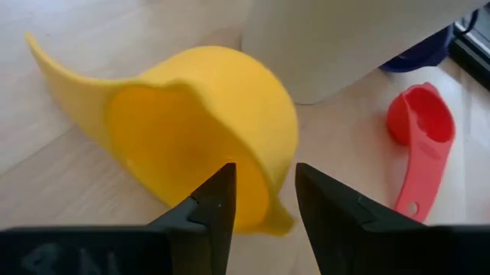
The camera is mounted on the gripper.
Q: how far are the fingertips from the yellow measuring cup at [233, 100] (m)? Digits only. 0.038
